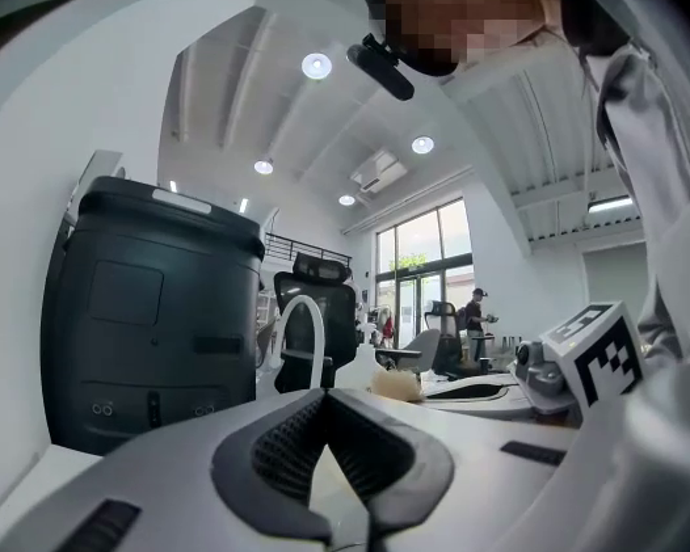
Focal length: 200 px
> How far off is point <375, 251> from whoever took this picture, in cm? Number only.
706.5
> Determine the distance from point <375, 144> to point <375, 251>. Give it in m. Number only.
3.446
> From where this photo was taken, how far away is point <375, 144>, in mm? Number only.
4798
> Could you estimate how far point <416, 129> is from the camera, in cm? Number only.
416.2
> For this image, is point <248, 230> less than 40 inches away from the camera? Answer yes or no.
yes
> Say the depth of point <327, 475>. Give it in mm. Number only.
266
